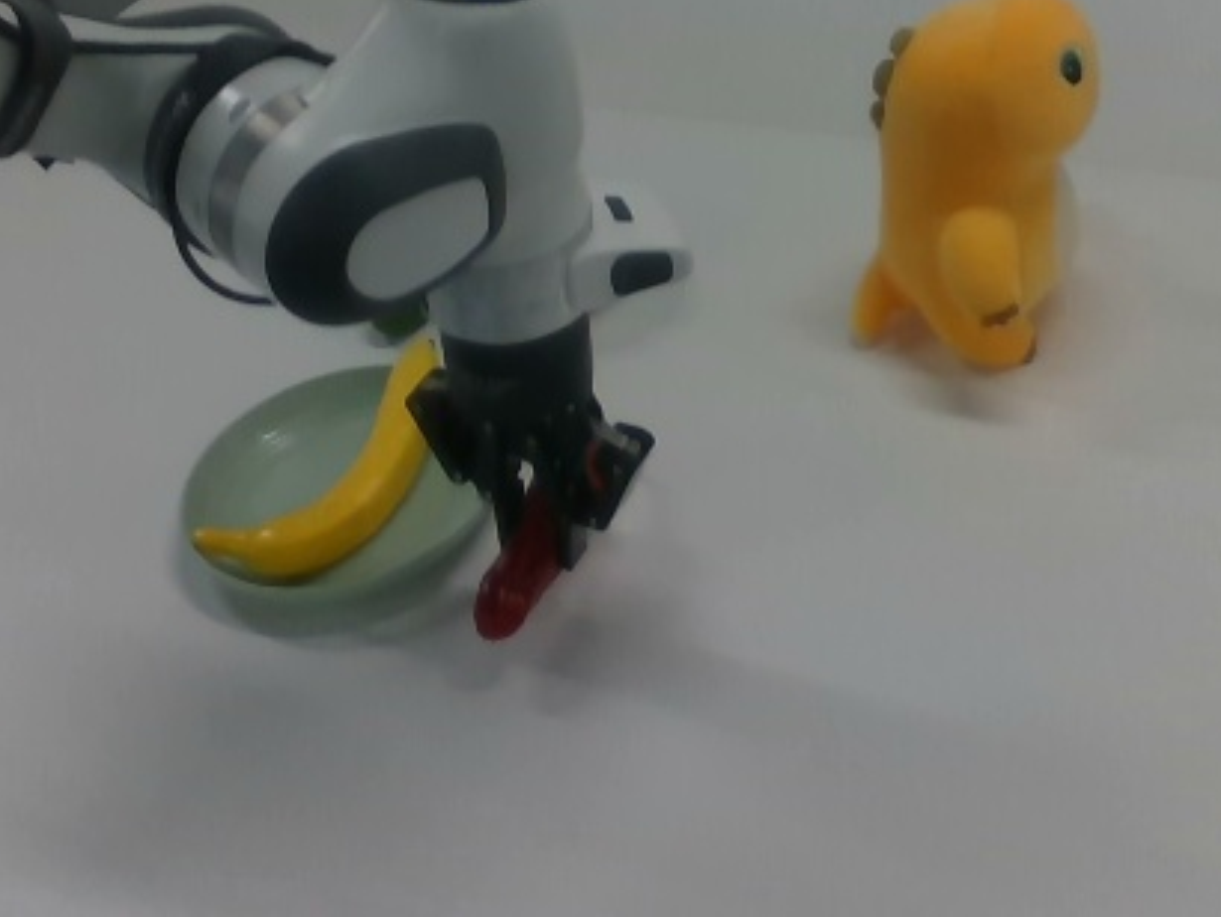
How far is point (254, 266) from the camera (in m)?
0.740
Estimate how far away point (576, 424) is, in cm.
89.9
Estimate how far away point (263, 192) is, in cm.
72.8
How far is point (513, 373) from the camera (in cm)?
86.5
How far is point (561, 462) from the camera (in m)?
0.924
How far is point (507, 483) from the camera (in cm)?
96.8
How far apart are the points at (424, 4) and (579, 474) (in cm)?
30.7
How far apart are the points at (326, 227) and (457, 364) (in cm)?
17.0
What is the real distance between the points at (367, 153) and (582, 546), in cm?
31.6
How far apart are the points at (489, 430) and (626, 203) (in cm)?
14.1
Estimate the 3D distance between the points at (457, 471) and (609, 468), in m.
0.103
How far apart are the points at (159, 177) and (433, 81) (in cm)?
13.2
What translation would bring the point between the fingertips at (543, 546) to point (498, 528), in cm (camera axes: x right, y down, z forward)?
-2.4, -1.1, -0.9
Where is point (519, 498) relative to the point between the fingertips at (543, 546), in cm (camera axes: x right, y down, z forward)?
-1.3, -2.7, -0.5
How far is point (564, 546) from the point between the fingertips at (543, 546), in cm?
3.1
